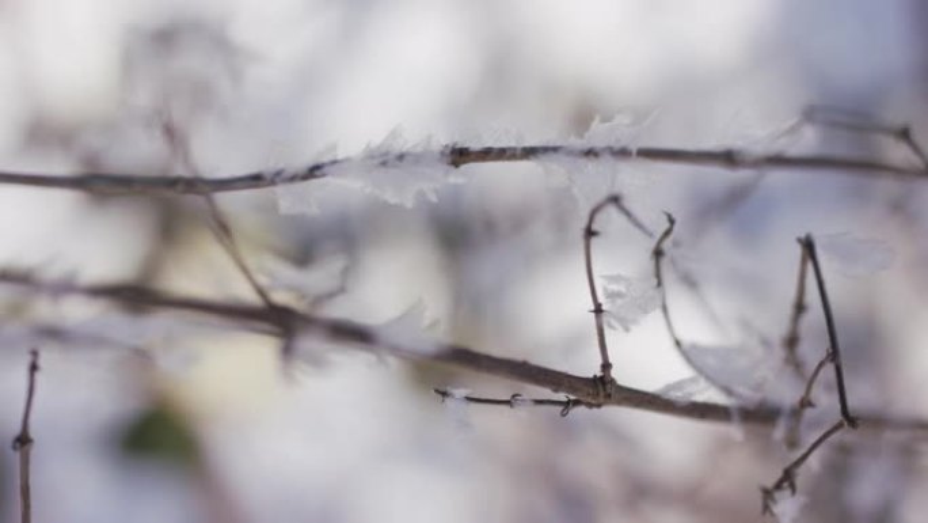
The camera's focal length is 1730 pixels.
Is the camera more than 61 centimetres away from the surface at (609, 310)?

No.

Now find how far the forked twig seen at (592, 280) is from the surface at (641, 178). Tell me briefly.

Just about 1.7 centimetres.

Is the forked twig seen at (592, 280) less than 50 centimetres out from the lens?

Yes.

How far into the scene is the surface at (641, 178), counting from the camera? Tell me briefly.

Estimated at 24.6 centimetres.

